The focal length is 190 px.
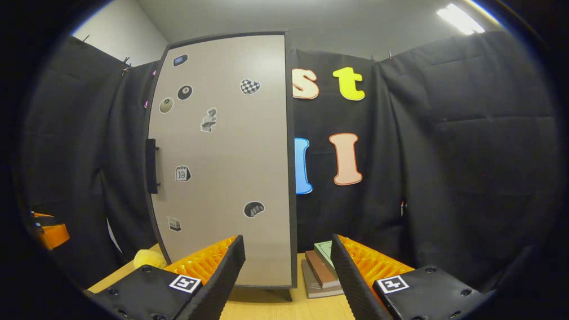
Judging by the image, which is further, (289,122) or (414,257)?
(414,257)

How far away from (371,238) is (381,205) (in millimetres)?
217

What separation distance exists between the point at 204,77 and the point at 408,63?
106.8cm

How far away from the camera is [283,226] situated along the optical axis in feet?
1.315

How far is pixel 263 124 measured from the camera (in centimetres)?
39.2

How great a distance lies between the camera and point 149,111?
367mm

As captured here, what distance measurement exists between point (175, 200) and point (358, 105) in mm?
1062

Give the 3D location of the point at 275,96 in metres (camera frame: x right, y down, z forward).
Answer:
(-0.021, -0.166, 0.392)

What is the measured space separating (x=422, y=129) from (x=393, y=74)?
17.29 inches

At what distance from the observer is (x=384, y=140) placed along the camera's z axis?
894 millimetres

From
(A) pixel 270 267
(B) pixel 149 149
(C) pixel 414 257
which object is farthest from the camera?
(C) pixel 414 257

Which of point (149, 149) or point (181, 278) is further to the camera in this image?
point (149, 149)

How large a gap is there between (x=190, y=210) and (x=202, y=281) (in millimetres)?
375

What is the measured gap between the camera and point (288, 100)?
395mm

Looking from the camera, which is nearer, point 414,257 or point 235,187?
point 235,187

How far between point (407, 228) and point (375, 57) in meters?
1.321

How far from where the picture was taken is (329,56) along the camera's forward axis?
39.80 inches

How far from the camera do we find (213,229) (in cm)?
39.1

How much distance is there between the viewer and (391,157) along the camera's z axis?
0.885 m

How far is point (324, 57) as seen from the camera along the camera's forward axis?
1010 mm

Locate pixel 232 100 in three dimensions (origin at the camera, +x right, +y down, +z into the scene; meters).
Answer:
(-0.121, -0.157, 0.386)

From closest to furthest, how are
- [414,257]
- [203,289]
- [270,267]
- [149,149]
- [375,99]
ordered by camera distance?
[203,289], [149,149], [270,267], [414,257], [375,99]

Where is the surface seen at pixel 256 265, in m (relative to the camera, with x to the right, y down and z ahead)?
(-0.078, 0.322, 0.408)
